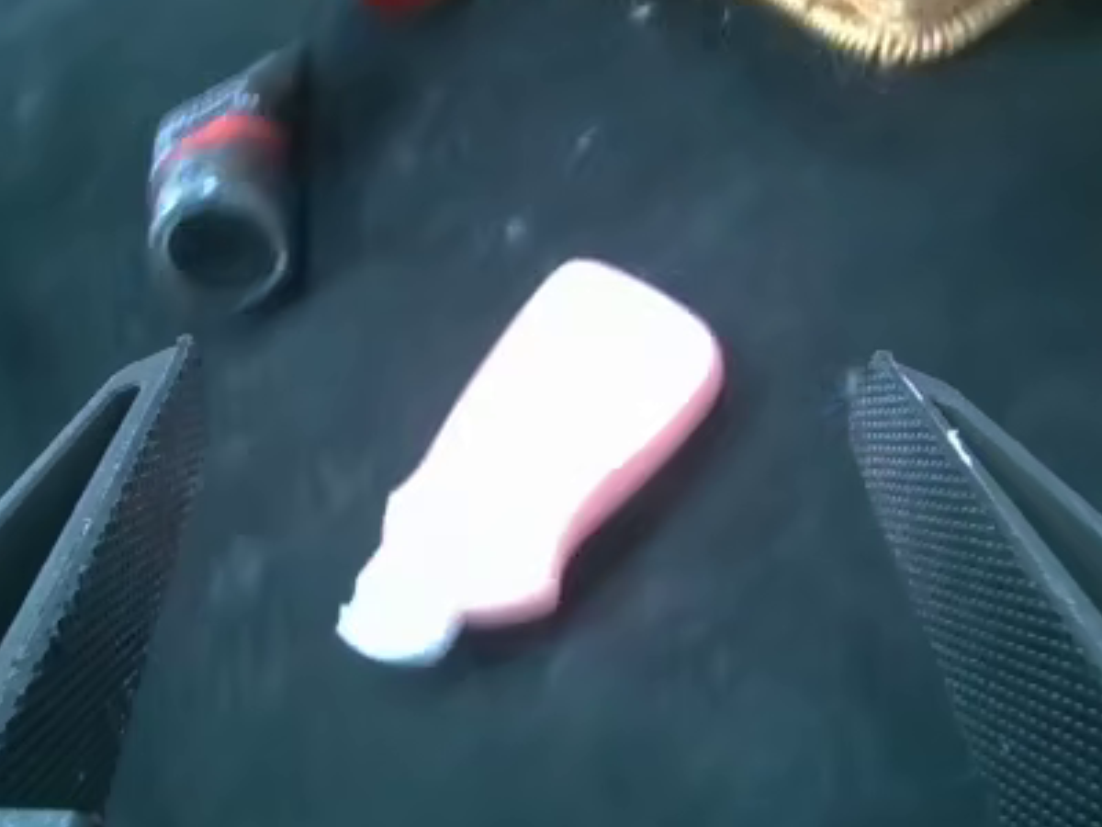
Do you know how wide the pink squeeze bottle is?
A) 1.9 in B) 0.9 in

A)

Along its longest axis, how long is the pink squeeze bottle?
A) 9.9 in B) 4.6 in

B)

